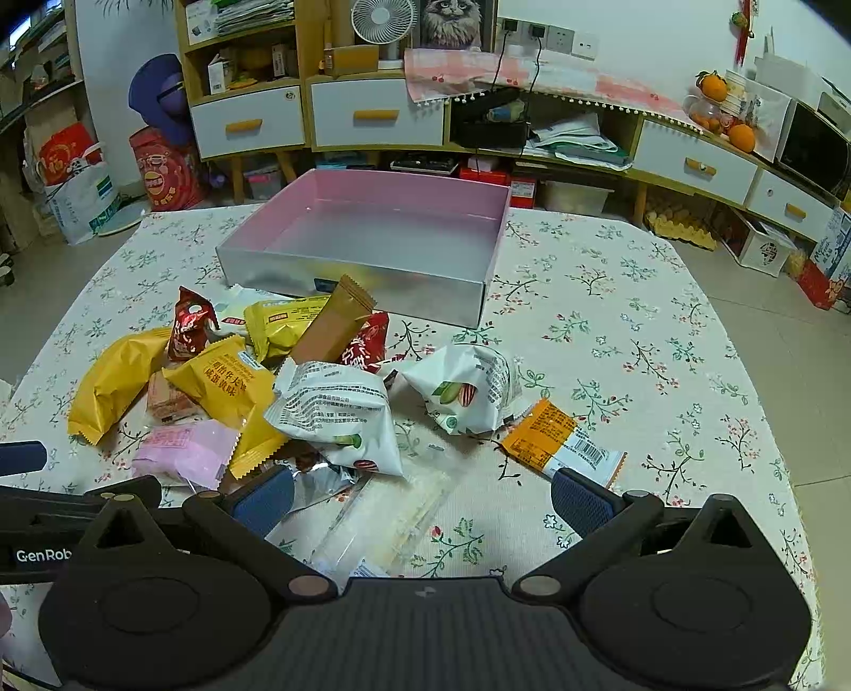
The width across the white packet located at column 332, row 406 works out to 6 cm.
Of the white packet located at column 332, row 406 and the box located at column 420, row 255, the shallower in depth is the white packet.
